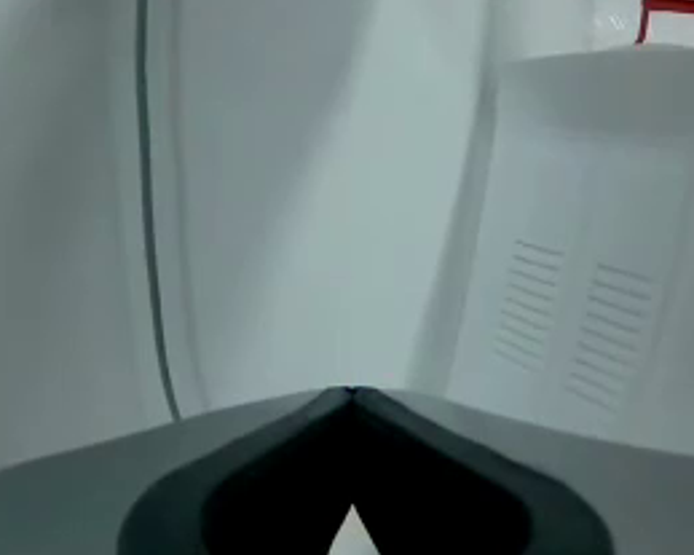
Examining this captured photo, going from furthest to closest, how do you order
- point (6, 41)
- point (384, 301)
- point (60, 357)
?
1. point (384, 301)
2. point (60, 357)
3. point (6, 41)

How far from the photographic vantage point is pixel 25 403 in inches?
8.63

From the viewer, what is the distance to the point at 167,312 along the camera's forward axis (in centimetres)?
25.7

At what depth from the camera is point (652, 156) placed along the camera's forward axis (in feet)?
0.82

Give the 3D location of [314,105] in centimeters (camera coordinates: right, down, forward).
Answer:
(-2.3, -12.0, 26.6)

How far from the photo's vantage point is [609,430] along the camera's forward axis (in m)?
0.32

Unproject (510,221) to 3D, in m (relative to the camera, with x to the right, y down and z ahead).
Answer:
(0.156, -0.051, 0.368)

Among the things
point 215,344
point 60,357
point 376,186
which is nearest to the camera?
point 60,357

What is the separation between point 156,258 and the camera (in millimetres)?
240

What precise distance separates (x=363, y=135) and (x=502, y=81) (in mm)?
161

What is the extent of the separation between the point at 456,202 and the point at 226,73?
25.8 centimetres

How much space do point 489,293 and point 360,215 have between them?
166 millimetres

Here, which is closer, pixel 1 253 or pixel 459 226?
pixel 1 253

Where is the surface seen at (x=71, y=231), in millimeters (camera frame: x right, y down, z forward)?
(-158, -21, 205)

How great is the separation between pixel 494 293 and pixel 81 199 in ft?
1.18

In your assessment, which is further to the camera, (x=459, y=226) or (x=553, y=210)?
(x=459, y=226)

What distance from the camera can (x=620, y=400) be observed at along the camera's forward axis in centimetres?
30.5

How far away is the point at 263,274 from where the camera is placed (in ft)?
0.96

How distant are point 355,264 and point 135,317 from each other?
0.575 ft

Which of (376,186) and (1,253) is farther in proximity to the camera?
(376,186)

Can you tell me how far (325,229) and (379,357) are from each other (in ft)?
0.52

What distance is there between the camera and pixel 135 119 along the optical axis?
203mm

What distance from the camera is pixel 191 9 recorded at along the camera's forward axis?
0.640 feet
